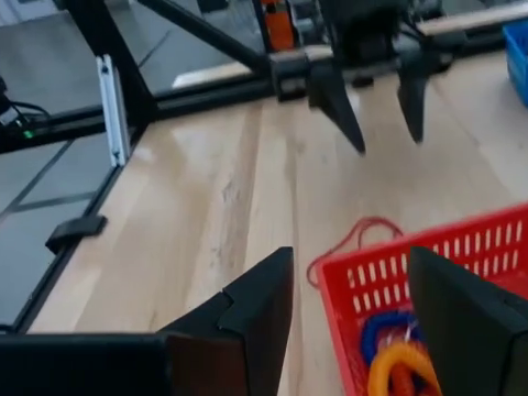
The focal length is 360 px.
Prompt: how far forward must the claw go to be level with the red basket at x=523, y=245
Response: The red basket at x=523, y=245: 111 millimeters.

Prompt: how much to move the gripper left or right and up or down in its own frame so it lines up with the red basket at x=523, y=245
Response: Shift 126 millimeters right and 54 millimeters down.

